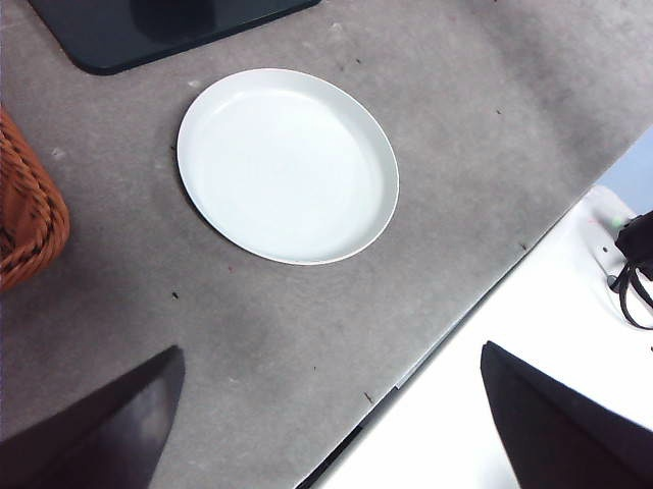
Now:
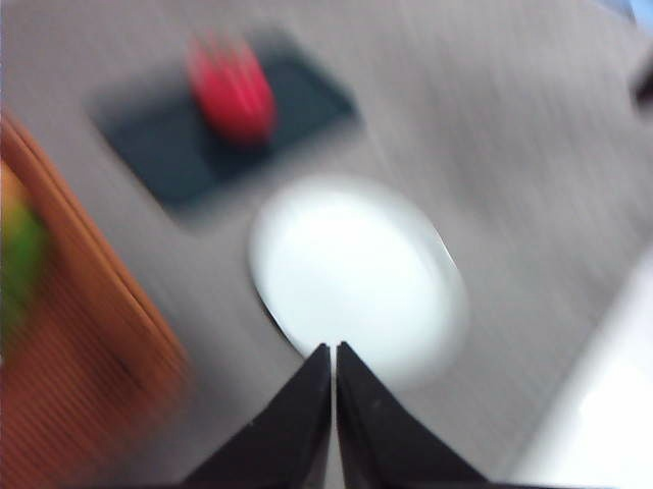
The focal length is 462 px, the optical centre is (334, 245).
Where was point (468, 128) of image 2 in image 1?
[435, 17]
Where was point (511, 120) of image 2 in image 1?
[481, 17]
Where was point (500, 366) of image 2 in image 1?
[425, 274]
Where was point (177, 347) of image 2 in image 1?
[67, 215]
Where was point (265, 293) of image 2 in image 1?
[184, 168]
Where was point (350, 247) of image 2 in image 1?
[288, 129]
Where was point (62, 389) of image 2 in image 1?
out of view
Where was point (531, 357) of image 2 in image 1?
[456, 268]
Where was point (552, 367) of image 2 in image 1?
[474, 280]
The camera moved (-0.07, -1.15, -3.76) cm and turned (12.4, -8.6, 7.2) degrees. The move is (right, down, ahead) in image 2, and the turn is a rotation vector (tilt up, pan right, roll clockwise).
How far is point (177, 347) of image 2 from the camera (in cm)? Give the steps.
In image 1: (67, 215)
Lens distortion: small
With the camera's turn undone = (67, 215) rotated by (-12.4, 8.6, -7.2) degrees = (154, 342)
Shift in x = 154 − 177 = -23 px
Pixels from centre = 154 − 334 = -180 px
Depth = (focal length × move right − pixels from centre × move ahead) ÷ shift = (462 × (-0.07) − (-180) × (-3.76)) ÷ (-23) = (-32.34 − 676.8) ÷ (-23) = -709.14 ÷ (-23) = 30.8 cm
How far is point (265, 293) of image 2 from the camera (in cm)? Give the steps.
In image 1: (184, 168)
Lens distortion: small
With the camera's turn undone = (184, 168) rotated by (-12.4, 8.6, -7.2) degrees = (257, 284)
Shift in y = 284 − 293 = -9 px, too small to triangulate
Estimated depth ≈ 40.5 cm
